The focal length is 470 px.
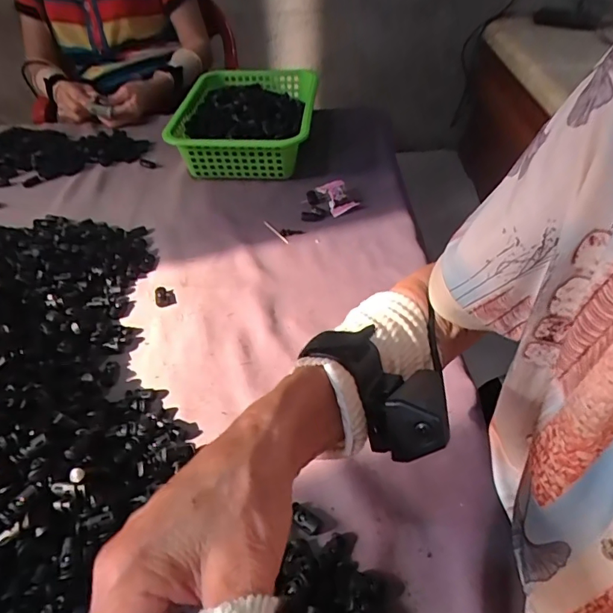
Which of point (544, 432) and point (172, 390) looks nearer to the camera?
point (544, 432)

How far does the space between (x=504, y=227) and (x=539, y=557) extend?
0.20 meters

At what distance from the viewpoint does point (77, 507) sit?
0.35 meters

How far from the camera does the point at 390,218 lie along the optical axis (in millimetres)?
676

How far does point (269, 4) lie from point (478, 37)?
0.69 metres

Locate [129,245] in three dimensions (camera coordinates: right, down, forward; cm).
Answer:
(-22.9, -7.8, 61.2)

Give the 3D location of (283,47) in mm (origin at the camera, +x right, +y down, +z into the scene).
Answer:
(-76, -871, 1586)

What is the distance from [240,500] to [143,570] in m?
0.04

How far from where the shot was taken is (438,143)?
1729 mm

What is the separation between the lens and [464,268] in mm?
309

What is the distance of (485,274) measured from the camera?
0.30m

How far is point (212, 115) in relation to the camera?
79.9 cm

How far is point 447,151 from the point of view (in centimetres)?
176.7

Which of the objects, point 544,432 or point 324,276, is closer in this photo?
point 544,432

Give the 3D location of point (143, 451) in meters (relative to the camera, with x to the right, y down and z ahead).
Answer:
(-0.142, 0.126, 0.411)

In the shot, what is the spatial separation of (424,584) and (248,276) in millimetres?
374

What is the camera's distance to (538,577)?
0.28 m

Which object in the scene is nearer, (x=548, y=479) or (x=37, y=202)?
(x=548, y=479)

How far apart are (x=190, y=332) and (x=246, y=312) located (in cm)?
6.6

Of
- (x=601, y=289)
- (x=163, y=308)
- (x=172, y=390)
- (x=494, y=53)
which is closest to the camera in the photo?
(x=601, y=289)

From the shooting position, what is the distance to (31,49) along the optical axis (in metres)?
1.11

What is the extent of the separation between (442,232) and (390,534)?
58.47 inches

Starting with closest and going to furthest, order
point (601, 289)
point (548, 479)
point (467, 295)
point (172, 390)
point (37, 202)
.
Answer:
point (601, 289), point (548, 479), point (467, 295), point (172, 390), point (37, 202)
